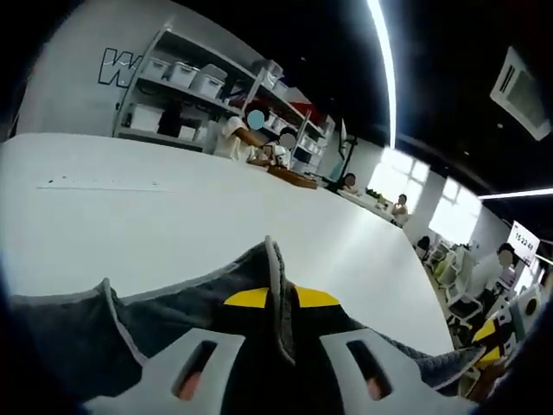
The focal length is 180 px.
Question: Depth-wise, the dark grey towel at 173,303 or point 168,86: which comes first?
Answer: The dark grey towel at 173,303.

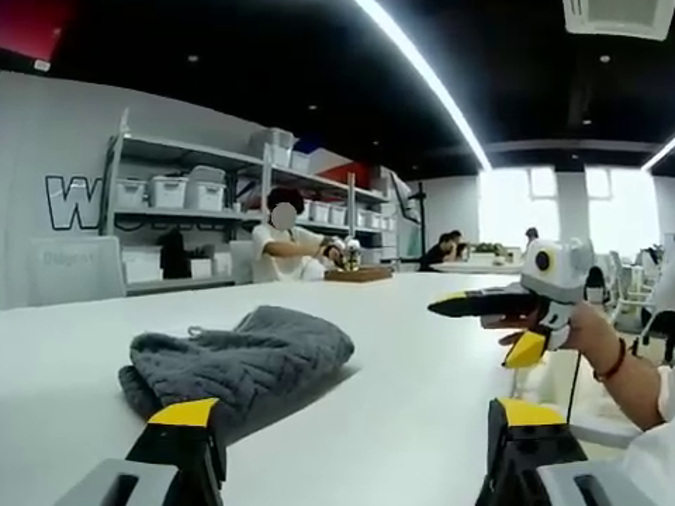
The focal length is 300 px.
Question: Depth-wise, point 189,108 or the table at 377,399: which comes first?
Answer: The table at 377,399.

